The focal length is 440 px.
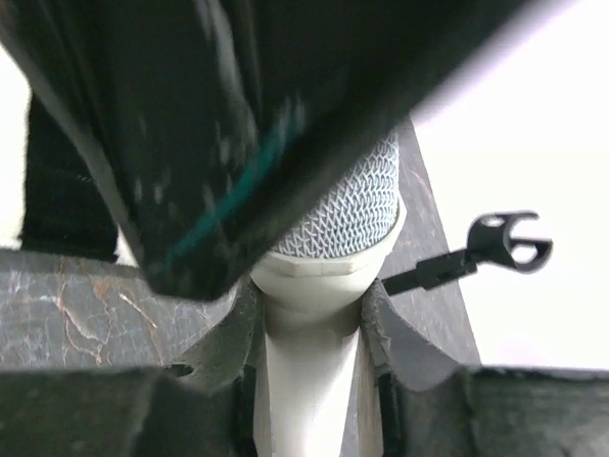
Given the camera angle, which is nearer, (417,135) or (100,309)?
(100,309)

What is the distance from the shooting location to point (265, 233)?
0.195ft

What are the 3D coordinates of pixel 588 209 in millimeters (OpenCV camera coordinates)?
(411, -28, 618)

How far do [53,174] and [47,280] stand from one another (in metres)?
0.063

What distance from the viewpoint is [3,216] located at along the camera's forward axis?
233mm

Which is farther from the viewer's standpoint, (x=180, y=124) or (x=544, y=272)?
(x=544, y=272)

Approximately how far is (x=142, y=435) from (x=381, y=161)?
84 millimetres

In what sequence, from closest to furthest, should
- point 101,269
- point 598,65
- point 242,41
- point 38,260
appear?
point 242,41 < point 38,260 < point 101,269 < point 598,65

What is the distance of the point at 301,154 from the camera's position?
0.051 meters

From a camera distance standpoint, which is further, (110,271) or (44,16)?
(110,271)

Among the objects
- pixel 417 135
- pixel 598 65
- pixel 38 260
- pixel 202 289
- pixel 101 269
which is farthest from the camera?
pixel 417 135

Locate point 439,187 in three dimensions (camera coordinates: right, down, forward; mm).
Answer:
(240, -72, 773)

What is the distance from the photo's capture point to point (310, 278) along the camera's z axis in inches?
4.20

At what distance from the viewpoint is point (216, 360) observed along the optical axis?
3.05 inches

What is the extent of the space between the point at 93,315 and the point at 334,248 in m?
0.227

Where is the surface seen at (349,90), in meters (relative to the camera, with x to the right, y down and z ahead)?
(0.005, -0.014, 0.045)

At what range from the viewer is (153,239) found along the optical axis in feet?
0.217

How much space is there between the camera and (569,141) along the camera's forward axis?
643mm

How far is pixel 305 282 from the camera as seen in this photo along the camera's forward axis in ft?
0.353

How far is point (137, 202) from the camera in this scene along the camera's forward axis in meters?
0.063

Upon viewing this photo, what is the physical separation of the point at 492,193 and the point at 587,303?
8.51 inches

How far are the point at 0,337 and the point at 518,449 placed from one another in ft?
0.906

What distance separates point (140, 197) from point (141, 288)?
26.3 cm
